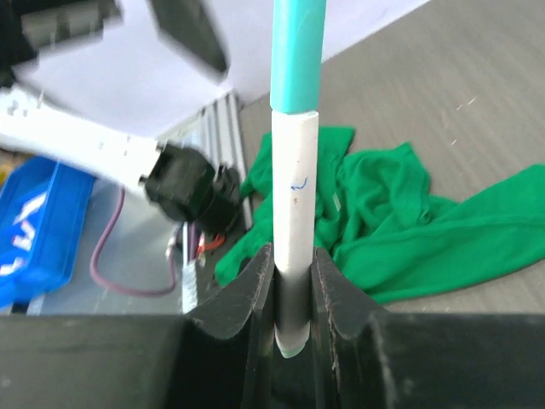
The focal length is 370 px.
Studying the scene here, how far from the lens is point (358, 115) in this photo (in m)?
0.541

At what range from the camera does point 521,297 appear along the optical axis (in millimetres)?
318

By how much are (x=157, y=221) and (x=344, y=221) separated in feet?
1.183

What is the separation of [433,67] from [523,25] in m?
0.122

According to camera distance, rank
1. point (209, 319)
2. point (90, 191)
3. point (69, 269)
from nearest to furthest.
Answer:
point (209, 319) < point (69, 269) < point (90, 191)

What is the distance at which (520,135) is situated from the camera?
1.294 ft

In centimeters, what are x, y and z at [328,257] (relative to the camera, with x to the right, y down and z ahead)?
(1.9, 1.8, 12.5)

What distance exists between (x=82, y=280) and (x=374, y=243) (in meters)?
0.551

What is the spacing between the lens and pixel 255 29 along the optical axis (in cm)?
64.8

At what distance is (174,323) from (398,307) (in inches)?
14.69

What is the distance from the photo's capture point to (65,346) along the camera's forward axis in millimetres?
34

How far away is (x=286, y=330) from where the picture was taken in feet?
0.402

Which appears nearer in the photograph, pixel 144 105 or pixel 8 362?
pixel 8 362

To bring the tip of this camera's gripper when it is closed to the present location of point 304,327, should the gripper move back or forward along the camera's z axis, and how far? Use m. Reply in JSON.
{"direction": "back", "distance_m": 0.025}

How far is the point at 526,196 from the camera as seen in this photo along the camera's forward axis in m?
0.349

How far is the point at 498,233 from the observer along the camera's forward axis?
0.340 m

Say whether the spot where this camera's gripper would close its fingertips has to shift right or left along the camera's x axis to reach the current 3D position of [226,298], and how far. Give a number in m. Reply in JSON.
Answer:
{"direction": "left", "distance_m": 0.019}

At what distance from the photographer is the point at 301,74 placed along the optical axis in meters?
0.084

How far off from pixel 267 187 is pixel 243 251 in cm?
9.7

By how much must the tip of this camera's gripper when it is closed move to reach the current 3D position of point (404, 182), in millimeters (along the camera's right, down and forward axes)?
(137, -44, 246)

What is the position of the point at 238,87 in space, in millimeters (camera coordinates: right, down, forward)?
(-65, -230, 732)

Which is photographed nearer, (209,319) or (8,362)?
(8,362)

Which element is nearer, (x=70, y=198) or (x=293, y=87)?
(x=293, y=87)

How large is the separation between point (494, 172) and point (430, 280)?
0.146 metres

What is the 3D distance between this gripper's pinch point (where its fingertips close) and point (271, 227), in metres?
0.302

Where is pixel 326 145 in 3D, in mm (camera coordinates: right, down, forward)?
(78, -84, 524)

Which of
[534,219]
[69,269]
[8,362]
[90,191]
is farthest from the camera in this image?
[90,191]
